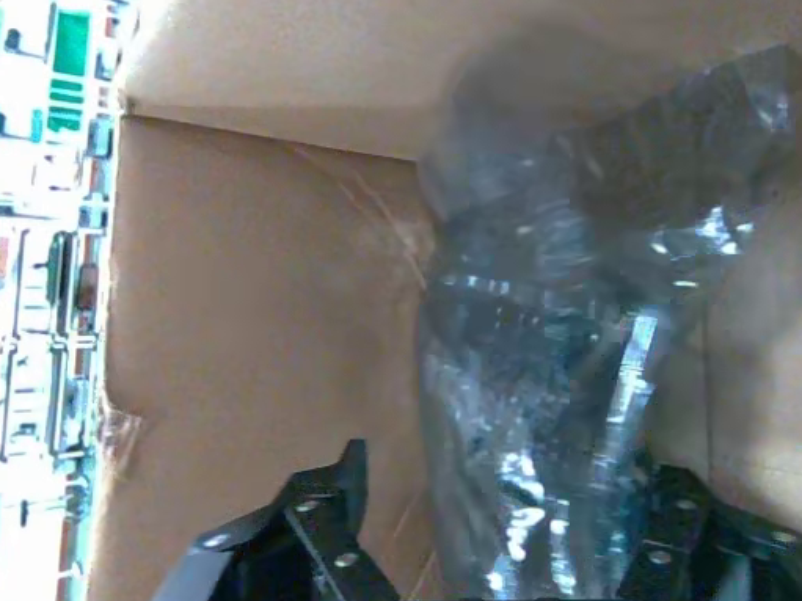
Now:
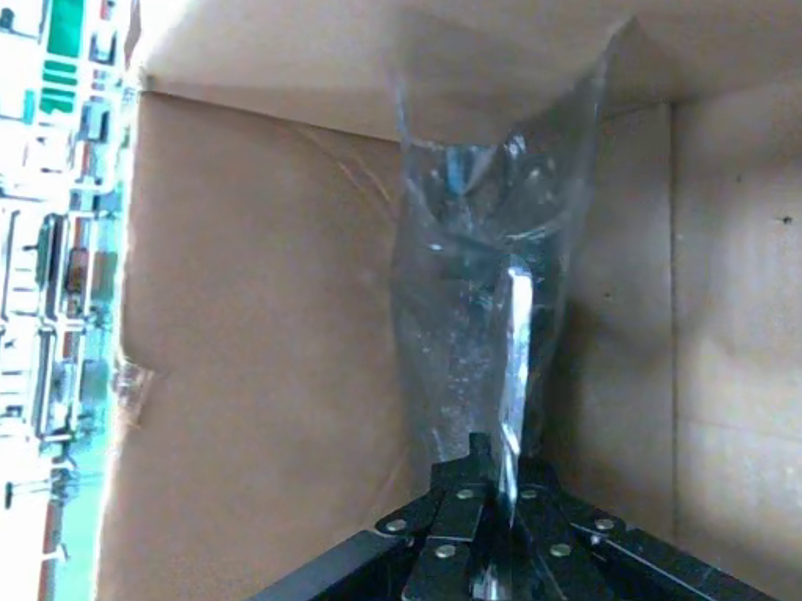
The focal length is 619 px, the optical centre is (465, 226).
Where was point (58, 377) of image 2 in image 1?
[71, 393]
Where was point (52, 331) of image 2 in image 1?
[64, 348]
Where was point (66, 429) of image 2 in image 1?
[80, 445]
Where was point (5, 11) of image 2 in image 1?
[11, 32]
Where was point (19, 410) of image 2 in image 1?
[33, 427]
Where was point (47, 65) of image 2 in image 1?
[54, 83]
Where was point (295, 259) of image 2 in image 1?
[294, 290]
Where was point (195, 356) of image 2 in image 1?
[187, 400]
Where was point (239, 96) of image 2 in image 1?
[228, 118]
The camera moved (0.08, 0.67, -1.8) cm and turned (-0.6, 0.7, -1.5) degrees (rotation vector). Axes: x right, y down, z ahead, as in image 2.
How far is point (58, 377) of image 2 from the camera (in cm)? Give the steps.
Same point in image 1: (71, 393)
Lens distortion: small
With the camera's turn undone = (71, 393) rotated by (0.6, -0.7, 1.5) degrees = (57, 377)
Disparity in x = 57 − 58 = -1 px, too small to triangulate
Depth by eye ≈ 580.8 cm
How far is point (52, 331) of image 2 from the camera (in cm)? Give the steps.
Same point in image 1: (64, 348)
Lens distortion: small
With the camera's turn undone = (64, 348) rotated by (0.6, -0.7, 1.5) degrees = (51, 332)
Disparity in x = 51 − 52 = -1 px, too small to triangulate
Depth by eye ≈ 565.5 cm
